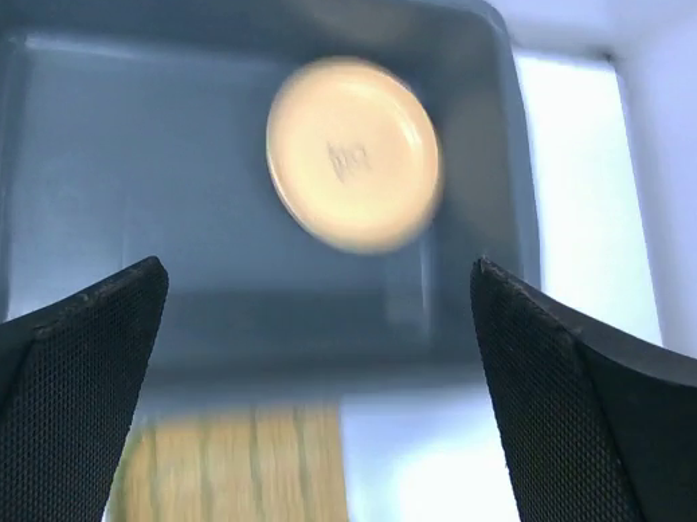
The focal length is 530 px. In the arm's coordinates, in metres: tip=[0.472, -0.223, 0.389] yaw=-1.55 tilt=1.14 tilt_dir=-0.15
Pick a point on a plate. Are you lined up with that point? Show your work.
Plate: pixel (353, 153)
Going straight down, the gripper lands at: (187, 305)
Error right in the image ~ 0.156 m
Error up in the image ~ 0.160 m
Image right, in the arm's axes = (cos(yaw), sin(yaw)) = (cos(-1.55), sin(-1.55)) = (0.021, -1.000)
Image up, in the arm's axes = (-sin(yaw), cos(yaw)) = (1.000, 0.021)
Move = error right * image right + error up * image up = 0.156 * (0.021, -1.000) + 0.160 * (1.000, 0.021) = (0.163, -0.153) m
Goal = tip + move = (0.472, -0.223) + (0.163, -0.153) = (0.635, -0.376) m
Length of the move = sqrt(0.163**2 + (-0.153)**2) = 0.224 m
Lined up (within 0.02 m)? 0.224 >= 0.02, so no
